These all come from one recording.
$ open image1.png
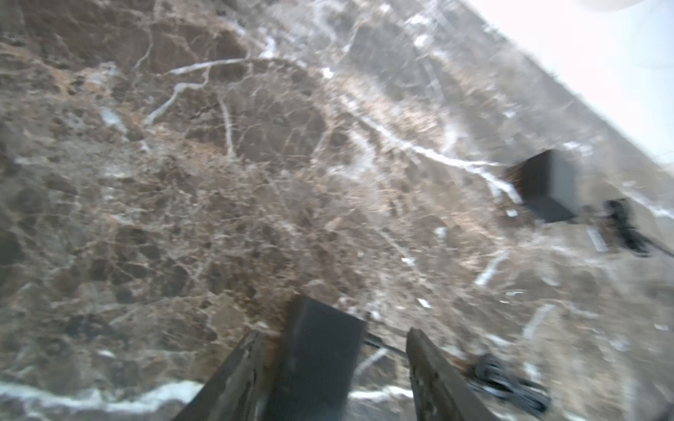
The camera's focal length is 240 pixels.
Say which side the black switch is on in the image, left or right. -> Right
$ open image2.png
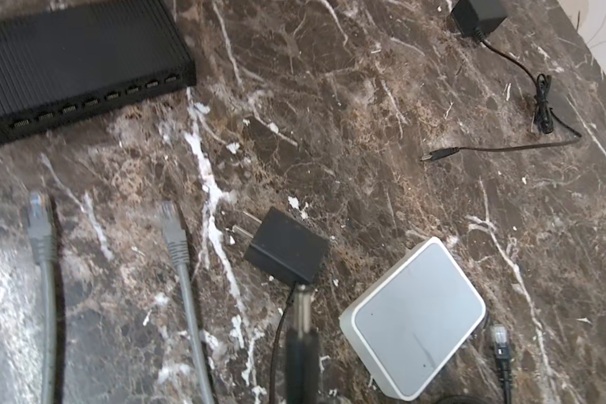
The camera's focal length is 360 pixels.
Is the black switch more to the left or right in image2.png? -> Left
